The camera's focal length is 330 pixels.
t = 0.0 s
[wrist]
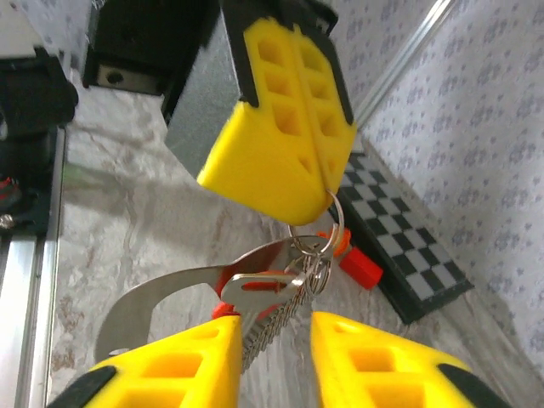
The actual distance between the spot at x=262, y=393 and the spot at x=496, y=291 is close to 55.0 cm.
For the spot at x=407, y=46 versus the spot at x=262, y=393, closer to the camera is the spot at x=262, y=393.
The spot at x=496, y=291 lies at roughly 65.7 cm from the camera.
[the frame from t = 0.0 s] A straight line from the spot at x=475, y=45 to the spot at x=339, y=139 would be 80.9 cm long.
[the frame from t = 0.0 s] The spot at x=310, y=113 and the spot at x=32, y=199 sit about 39.6 cm from each other.
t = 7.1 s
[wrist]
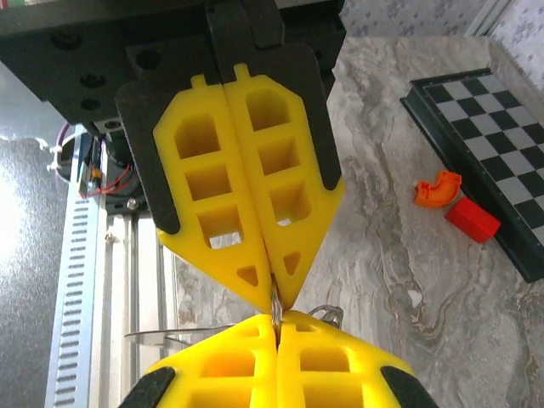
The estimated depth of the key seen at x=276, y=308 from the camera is 8.8 cm.
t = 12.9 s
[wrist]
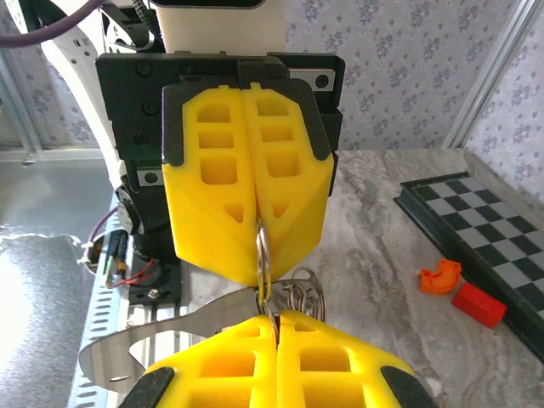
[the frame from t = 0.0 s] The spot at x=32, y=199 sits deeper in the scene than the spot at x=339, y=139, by 26.5 cm.
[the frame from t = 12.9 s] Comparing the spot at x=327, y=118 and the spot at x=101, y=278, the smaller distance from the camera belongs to the spot at x=327, y=118.
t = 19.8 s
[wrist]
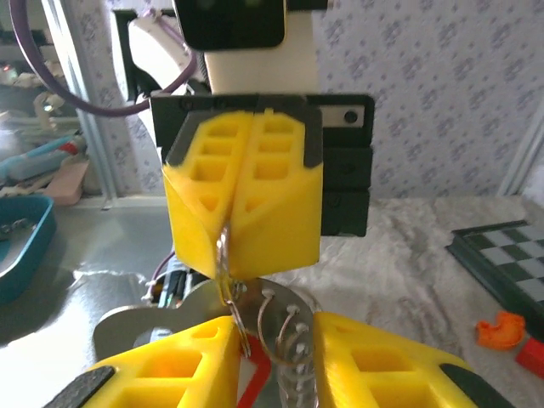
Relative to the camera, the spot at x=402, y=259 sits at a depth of 62.9 cm.
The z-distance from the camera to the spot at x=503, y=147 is 82.2 cm.
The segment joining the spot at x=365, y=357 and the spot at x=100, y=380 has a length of 5.3 cm.
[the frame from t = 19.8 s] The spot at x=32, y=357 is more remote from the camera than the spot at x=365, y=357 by 38.0 cm.
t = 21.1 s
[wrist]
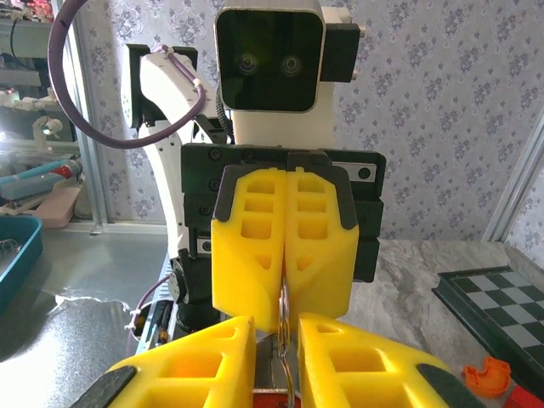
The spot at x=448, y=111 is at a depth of 74.6 cm.
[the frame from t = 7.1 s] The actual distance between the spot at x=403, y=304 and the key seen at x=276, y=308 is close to 37.7 cm.
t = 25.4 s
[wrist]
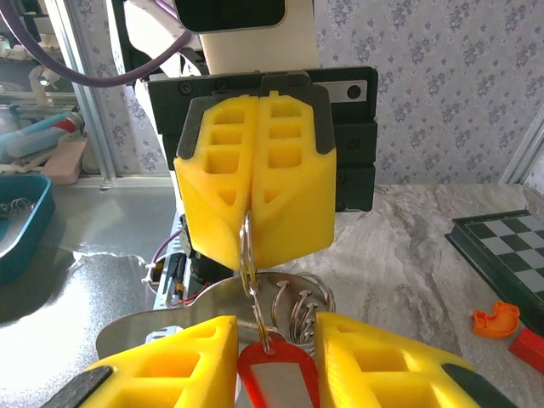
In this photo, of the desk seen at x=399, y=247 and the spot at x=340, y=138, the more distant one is the desk seen at x=399, y=247.
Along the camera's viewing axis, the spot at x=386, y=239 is 64.4 cm out.
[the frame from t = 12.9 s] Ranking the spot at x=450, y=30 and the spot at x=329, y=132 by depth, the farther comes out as the spot at x=450, y=30.
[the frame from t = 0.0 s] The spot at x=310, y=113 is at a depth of 10.5 cm.
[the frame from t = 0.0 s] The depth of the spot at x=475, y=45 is 72.1 cm.
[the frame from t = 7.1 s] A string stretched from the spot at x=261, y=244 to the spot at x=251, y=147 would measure 2.5 cm.
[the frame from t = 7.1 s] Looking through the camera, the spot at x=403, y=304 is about 41.4 cm away.
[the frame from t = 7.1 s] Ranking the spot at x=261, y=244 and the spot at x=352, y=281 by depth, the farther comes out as the spot at x=352, y=281.
